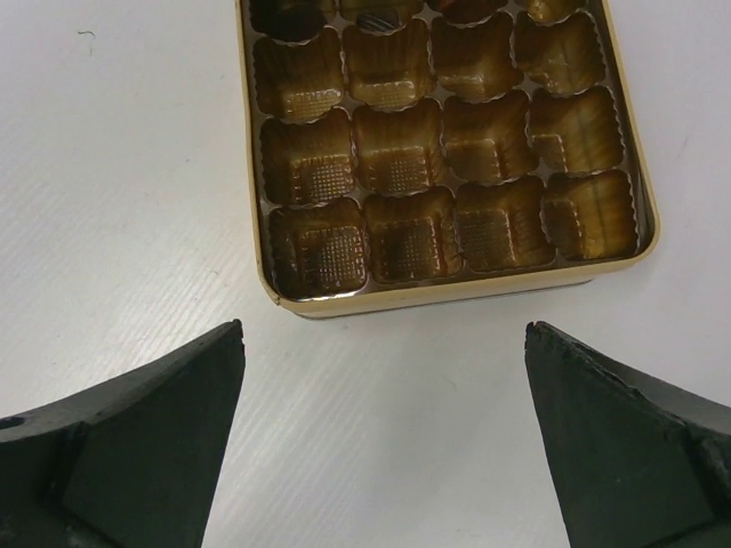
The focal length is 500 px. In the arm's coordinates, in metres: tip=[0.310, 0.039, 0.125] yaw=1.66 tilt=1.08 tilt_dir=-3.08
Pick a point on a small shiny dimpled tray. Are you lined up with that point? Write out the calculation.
Small shiny dimpled tray: pixel (449, 174)
Spot straight below the gripper: (374, 349)
Error right in the picture ≈ 0.033 m
Error up in the picture ≈ 0.075 m
Picture right, in the arm's axes = (cos(yaw), sin(yaw)) = (cos(1.66), sin(1.66)) = (-0.089, 0.996)
Picture up, in the arm's axes = (-sin(yaw), cos(yaw)) = (-0.996, -0.089)
Move = error right × picture right + error up × picture up = 0.033 × (-0.089, 0.996) + 0.075 × (-0.996, -0.089) = (-0.078, 0.026) m
Goal = tip + move = (0.310, 0.039) + (-0.078, 0.026) = (0.232, 0.065) m
Length of the move = √((-0.078)² + 0.026²) = 0.082 m
Lined up (within 0.02 m)? 0.082 ≥ 0.02, so no
